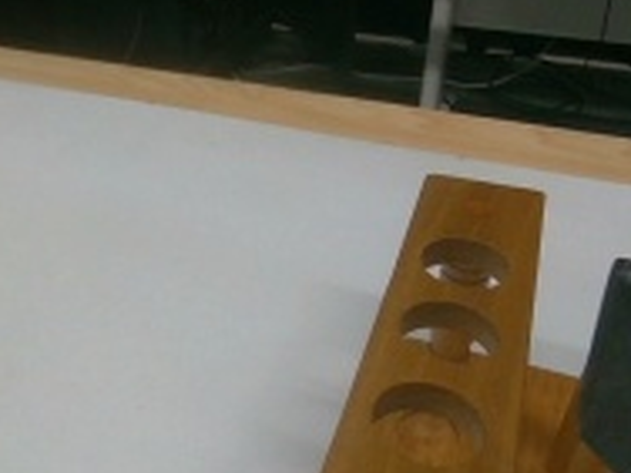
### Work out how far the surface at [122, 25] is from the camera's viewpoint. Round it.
159cm.

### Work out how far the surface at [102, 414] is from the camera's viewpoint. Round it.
26cm.

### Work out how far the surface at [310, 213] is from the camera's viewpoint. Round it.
38cm.

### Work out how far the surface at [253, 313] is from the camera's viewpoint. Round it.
31cm.

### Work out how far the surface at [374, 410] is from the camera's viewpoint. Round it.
16cm.

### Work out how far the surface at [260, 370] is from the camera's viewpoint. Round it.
28cm.

